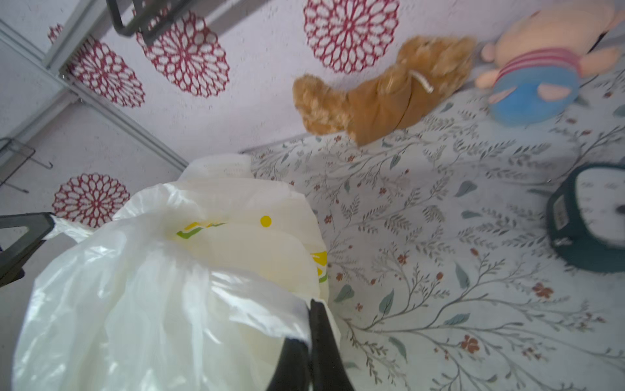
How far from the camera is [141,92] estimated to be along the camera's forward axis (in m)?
0.619

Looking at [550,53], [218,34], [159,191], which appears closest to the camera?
[159,191]

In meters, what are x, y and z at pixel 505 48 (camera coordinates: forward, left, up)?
(0.331, -0.298, 0.203)

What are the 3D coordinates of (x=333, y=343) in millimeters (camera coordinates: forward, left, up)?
(71, -8, -46)

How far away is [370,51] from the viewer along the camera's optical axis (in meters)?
0.434

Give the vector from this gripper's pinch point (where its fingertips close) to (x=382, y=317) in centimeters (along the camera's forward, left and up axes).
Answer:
(19.1, -9.5, -10.3)

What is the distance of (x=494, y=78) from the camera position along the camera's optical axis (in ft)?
1.105

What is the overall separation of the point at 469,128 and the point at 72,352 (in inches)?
19.27

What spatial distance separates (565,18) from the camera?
289 mm

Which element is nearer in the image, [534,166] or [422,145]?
[534,166]

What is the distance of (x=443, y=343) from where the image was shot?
246mm

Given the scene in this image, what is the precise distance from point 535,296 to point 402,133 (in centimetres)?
29.4

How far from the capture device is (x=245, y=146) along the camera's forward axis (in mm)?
723

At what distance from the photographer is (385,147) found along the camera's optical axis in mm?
431

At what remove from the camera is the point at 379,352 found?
27.0cm

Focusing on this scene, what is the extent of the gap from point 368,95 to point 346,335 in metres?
0.343

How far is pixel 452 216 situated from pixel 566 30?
271mm

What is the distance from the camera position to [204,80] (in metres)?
0.553

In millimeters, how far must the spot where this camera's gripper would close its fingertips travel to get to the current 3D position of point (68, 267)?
137

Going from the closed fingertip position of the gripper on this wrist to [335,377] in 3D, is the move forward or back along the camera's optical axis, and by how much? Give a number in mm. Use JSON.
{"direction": "back", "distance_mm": 36}

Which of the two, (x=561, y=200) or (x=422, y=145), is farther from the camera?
(x=422, y=145)

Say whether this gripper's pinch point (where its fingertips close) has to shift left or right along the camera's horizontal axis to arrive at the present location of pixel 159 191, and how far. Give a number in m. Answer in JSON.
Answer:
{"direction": "left", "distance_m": 0.117}

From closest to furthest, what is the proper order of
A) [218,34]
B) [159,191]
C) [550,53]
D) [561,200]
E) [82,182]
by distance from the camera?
1. [159,191]
2. [561,200]
3. [550,53]
4. [218,34]
5. [82,182]

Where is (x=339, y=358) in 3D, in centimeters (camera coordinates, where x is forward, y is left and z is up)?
(6.6, -0.9, -4.7)

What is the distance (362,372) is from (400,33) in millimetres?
506

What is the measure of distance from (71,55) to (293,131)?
572 millimetres

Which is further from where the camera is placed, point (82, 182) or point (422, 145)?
point (82, 182)
